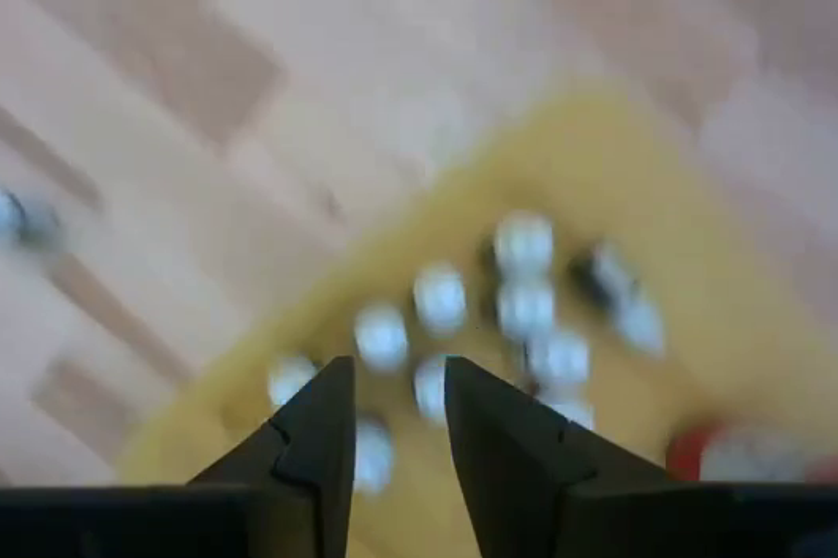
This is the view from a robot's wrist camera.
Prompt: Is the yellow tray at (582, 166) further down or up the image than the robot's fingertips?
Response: Up

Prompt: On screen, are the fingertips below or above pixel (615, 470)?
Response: Above

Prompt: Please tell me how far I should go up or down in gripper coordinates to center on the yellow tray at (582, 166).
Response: Up 2.8 cm

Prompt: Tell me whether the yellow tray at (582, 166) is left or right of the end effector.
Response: Right

